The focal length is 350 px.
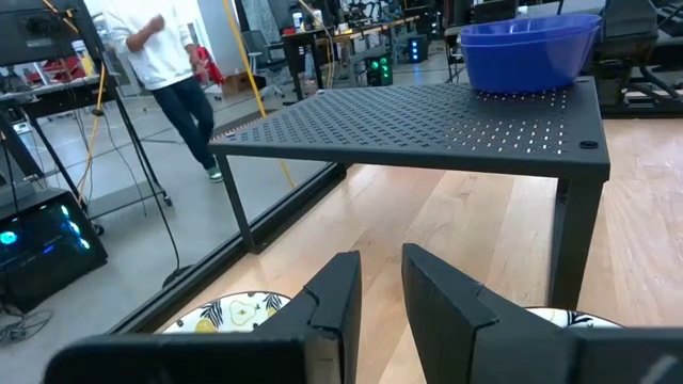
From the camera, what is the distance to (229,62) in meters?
3.908

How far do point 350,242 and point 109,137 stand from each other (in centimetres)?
378.0

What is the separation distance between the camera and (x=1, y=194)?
1830mm

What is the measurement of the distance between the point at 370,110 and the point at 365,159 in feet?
0.364

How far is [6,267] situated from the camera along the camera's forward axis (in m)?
1.614

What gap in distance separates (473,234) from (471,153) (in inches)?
6.70

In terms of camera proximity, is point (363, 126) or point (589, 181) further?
point (363, 126)

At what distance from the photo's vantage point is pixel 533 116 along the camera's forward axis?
0.835 feet

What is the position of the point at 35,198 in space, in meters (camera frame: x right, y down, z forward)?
(-1.562, 0.018, 1.728)

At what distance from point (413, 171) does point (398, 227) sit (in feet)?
0.505

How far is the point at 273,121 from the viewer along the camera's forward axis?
1.222ft

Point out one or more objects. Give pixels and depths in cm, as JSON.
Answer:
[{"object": "blue mini bowl", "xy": [529, 48], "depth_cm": 26.1}]

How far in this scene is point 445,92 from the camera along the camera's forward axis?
0.362 metres

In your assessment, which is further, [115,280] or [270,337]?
[115,280]

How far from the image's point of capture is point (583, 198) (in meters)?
0.196

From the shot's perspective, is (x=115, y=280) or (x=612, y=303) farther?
(x=115, y=280)

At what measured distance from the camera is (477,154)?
215 millimetres

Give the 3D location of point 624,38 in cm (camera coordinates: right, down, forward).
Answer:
(43.9, -24.5, 53.5)
